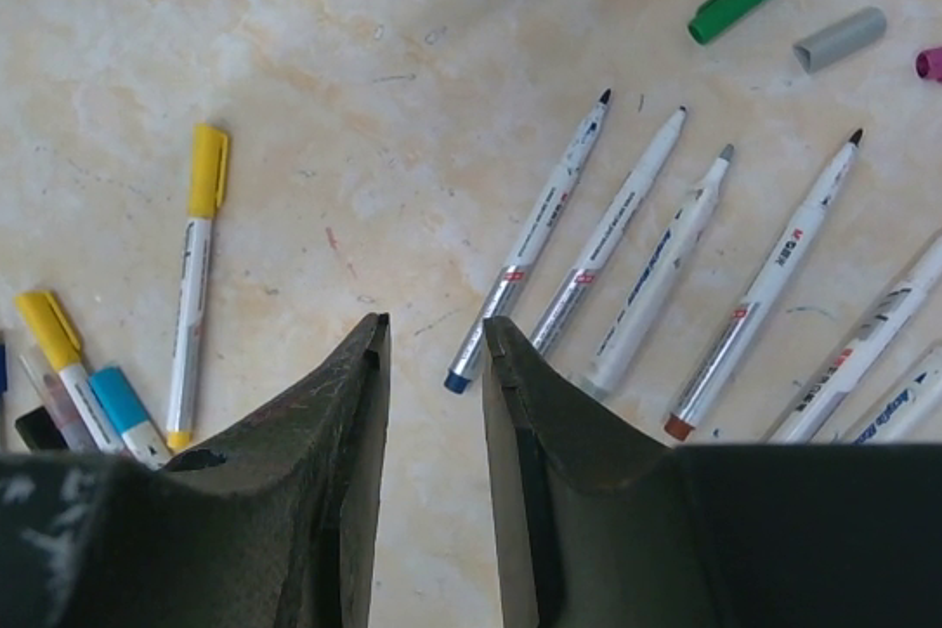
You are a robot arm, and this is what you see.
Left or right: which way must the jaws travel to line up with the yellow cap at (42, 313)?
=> Left.
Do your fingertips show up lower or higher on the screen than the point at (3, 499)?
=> Higher.
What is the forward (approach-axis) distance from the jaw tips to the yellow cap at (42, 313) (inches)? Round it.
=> Roughly 4 inches.
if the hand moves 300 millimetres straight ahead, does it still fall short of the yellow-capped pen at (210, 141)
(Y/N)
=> N.
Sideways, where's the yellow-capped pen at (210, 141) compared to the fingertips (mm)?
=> Left: 104 millimetres.
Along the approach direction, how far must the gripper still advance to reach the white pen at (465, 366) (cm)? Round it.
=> Roughly 5 centimetres.
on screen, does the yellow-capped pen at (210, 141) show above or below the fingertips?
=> Above.
